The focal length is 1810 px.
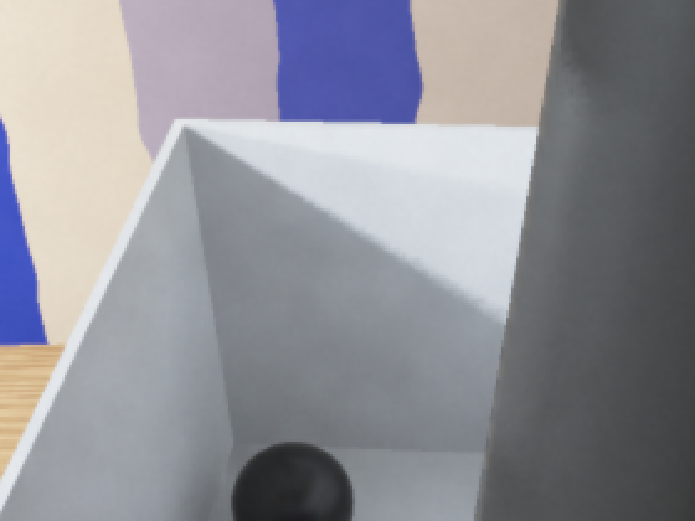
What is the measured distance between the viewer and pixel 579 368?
15.63 inches

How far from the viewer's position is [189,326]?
986 millimetres

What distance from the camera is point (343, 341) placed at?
3.380ft

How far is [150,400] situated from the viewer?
0.916m

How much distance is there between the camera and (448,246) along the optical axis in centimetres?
98.2

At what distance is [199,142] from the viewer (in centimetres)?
97.2

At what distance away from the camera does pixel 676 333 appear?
0.380m

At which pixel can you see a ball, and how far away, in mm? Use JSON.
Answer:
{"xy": [291, 502], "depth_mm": 955}

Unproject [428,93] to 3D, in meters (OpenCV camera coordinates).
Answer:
(0.053, -0.110, 1.201)

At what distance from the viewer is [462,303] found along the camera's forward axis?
3.287ft
